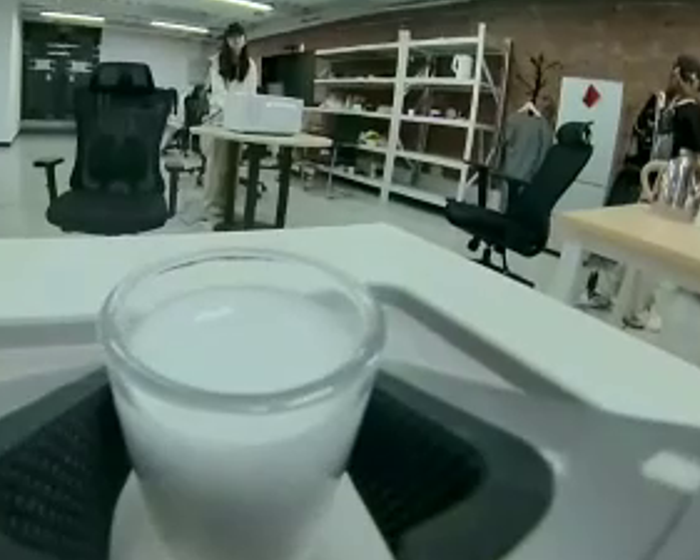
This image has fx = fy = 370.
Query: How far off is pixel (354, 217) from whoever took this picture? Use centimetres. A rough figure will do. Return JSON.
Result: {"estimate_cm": 273}
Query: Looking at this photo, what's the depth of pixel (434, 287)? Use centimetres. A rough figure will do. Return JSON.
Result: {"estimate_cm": 29}
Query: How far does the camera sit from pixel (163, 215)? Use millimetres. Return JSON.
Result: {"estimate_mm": 1060}
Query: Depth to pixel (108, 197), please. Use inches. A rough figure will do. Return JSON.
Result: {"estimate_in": 42}
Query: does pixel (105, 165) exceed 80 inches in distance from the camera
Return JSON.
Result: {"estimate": false}
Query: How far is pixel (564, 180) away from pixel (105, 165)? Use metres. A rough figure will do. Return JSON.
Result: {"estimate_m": 1.82}
